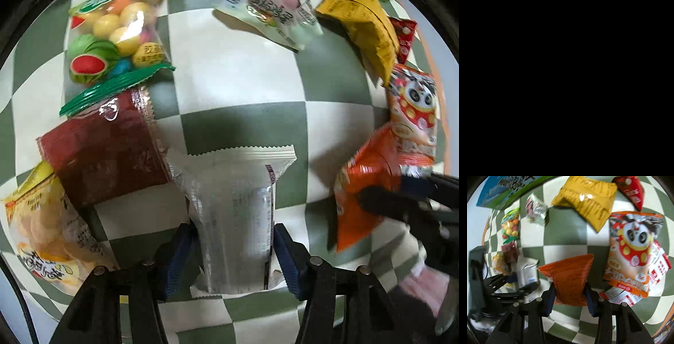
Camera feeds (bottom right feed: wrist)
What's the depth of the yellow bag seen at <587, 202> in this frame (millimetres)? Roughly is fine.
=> around 81 mm
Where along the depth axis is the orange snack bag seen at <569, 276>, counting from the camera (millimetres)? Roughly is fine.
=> around 91 mm
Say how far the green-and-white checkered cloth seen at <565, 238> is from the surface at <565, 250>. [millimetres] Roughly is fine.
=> around 23 mm
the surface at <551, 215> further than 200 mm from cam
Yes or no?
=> no
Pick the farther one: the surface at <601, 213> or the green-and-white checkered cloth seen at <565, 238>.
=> the green-and-white checkered cloth seen at <565, 238>
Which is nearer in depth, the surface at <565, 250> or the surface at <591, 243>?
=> the surface at <591, 243>
